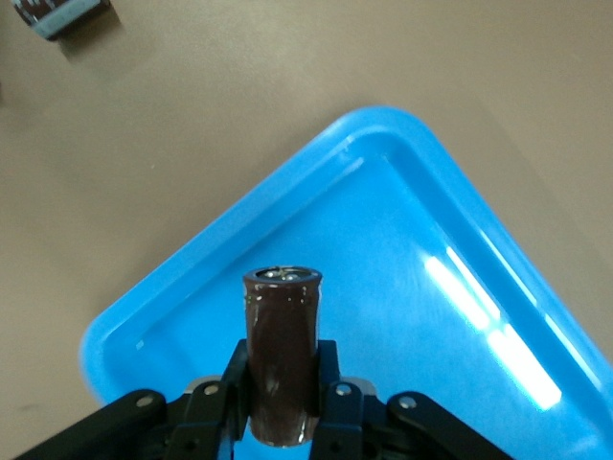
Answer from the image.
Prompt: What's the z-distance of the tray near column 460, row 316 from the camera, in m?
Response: around 0.234 m

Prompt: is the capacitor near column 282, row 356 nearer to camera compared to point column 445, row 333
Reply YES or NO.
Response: YES

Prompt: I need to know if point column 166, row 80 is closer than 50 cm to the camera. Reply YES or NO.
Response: YES

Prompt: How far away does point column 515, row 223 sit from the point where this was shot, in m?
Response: around 0.228 m

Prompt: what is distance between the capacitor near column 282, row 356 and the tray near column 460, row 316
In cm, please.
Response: around 14.8 cm

